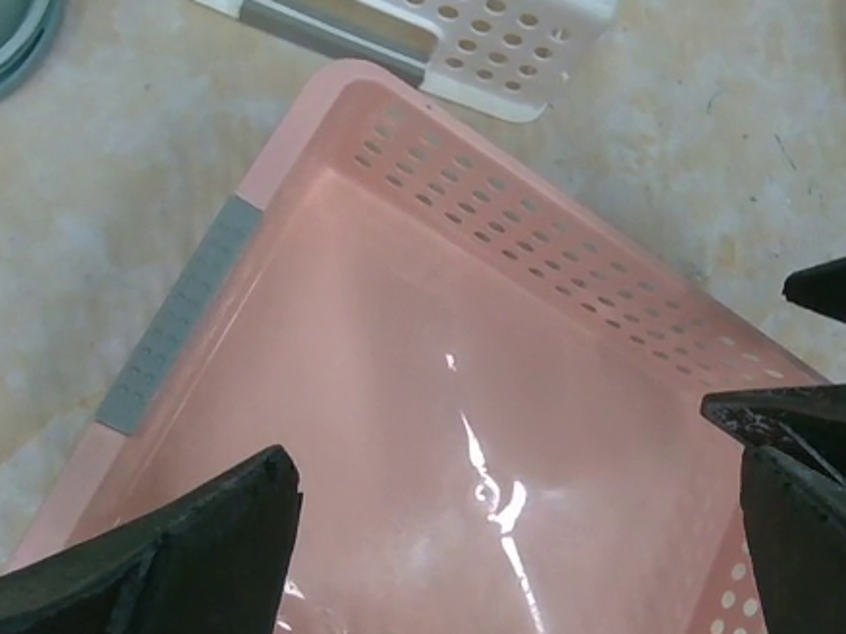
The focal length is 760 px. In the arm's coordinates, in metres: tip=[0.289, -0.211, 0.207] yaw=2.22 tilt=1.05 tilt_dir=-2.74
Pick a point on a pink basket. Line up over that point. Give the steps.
Pink basket: at (520, 629)
Where the gripper would land: (352, 469)
Offset right in the image: about 0.080 m
Offset up in the image: about -0.073 m
Image right, in the arm's axes = (cos(yaw), sin(yaw)) = (cos(2.22), sin(2.22)) = (-0.605, 0.797)
Image up, in the arm's axes = (-sin(yaw), cos(yaw)) = (-0.797, -0.605)
Move = offset right * image right + offset up * image up = 0.080 * (-0.605, 0.797) + (-0.073) * (-0.797, -0.605) = (0.010, 0.108) m
Goal = tip + move = (0.289, -0.211) + (0.010, 0.108) = (0.299, -0.103) m
Distance to move = sqrt(0.010^2 + 0.108^2) = 0.108 m
Lined up before the move (within 0.02 m)? 0.108 >= 0.02, so no
